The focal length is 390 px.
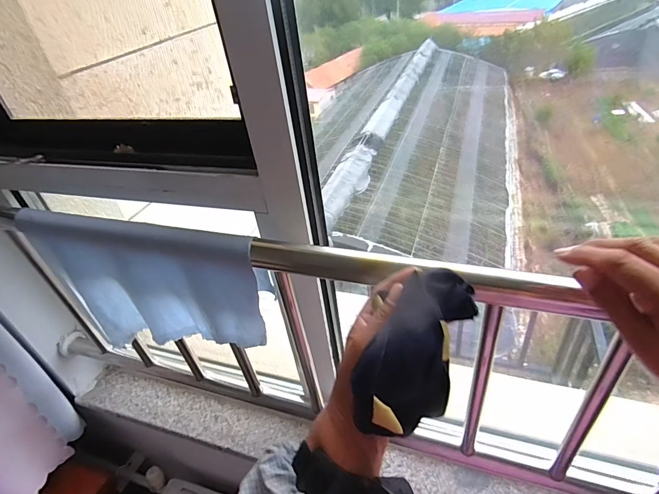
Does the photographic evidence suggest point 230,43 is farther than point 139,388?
No

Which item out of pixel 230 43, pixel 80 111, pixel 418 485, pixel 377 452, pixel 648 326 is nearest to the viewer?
pixel 648 326

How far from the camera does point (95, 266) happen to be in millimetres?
584

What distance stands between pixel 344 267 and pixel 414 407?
0.604ft

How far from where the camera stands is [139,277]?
0.561 m

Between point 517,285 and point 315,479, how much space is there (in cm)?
25.3

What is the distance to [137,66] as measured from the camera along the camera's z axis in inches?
19.62

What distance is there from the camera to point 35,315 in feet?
2.598

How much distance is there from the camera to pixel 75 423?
0.847 metres

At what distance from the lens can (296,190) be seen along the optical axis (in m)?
0.453

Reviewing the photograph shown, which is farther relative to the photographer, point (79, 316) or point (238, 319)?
point (79, 316)

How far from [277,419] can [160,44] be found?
0.700 meters

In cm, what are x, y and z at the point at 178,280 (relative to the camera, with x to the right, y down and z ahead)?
(-21.0, 4.7, 53.7)

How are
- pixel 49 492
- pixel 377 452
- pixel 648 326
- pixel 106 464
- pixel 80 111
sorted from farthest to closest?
pixel 106 464, pixel 49 492, pixel 80 111, pixel 377 452, pixel 648 326

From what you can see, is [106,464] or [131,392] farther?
[106,464]

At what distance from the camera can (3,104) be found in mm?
617

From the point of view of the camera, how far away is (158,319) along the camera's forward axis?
0.612 meters

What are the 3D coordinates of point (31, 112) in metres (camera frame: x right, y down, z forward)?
(-0.472, -0.213, 0.610)

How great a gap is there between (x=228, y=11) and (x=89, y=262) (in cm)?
42.6

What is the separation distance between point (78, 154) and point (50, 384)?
51.4cm

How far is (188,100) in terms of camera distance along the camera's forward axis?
0.503m

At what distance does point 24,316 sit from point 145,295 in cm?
38.9

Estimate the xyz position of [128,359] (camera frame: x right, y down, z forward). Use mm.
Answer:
(-444, 250, 854)
